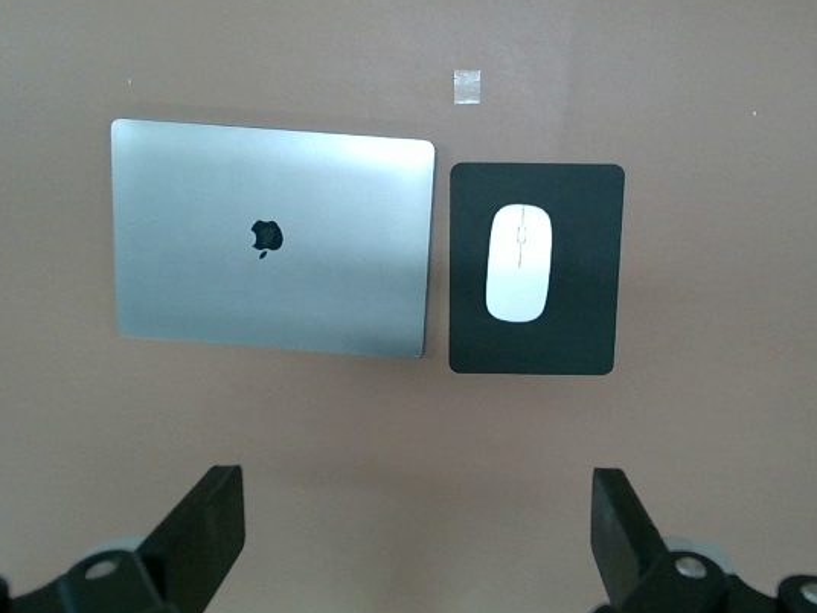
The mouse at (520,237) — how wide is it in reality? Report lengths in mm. Somewhere near 59 mm.
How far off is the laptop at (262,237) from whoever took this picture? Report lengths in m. Around 0.564 m.
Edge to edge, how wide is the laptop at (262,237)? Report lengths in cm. Best guess: 21.0 cm.
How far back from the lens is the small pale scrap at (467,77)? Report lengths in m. 0.542 m.
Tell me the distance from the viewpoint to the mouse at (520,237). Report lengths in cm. 56.6 cm, roughly.
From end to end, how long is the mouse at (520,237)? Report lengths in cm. 11.5 cm or so.
